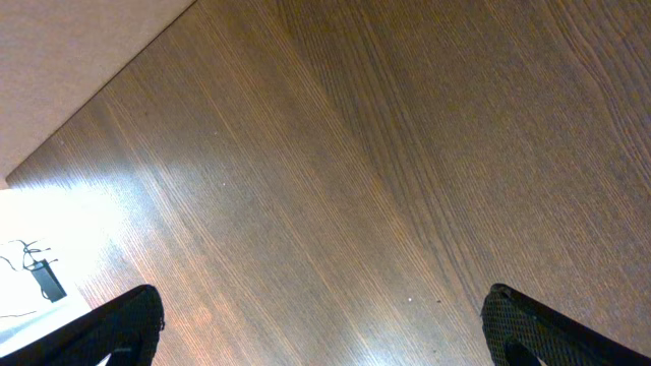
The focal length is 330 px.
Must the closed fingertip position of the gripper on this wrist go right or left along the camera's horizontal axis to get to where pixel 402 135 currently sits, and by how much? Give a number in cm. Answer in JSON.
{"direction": "right", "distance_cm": 6.6}

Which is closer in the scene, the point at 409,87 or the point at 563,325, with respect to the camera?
the point at 563,325

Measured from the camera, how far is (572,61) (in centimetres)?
24.8

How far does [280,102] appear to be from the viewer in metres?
0.303

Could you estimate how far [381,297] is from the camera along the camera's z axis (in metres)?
0.312

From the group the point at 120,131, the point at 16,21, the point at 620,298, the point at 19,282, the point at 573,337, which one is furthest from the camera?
the point at 19,282

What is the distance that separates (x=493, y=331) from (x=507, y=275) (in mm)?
226

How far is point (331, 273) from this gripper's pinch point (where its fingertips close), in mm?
231

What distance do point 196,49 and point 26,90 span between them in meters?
0.145

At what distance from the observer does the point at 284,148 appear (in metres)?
0.309

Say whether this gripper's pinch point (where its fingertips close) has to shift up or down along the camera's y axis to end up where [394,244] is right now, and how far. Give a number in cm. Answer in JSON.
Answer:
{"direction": "down", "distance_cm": 2.1}

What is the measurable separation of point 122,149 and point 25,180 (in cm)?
14.5

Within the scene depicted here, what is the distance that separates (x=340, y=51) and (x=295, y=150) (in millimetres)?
96

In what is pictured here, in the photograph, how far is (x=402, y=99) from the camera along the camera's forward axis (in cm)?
28.0

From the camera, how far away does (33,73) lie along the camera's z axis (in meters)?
0.266

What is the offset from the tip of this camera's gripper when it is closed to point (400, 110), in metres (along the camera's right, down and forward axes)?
(0.064, -0.097, 0.186)

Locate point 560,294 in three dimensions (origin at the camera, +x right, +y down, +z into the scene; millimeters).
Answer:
(199, 93, 277)

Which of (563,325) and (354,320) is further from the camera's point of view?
(354,320)

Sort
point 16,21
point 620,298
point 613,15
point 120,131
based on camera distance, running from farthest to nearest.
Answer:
point 120,131 > point 620,298 > point 613,15 > point 16,21

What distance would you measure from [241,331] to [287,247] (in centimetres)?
11.4

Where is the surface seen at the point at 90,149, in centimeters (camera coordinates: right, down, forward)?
(-25.9, -3.7, 35.8)

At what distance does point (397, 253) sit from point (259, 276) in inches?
5.53

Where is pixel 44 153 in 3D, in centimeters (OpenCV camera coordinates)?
(-32.2, -3.5, 37.2)

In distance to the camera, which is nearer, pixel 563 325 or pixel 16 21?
pixel 563 325

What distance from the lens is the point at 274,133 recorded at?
0.309 meters

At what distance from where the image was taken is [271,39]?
0.296 m

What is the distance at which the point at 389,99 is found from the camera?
0.282m
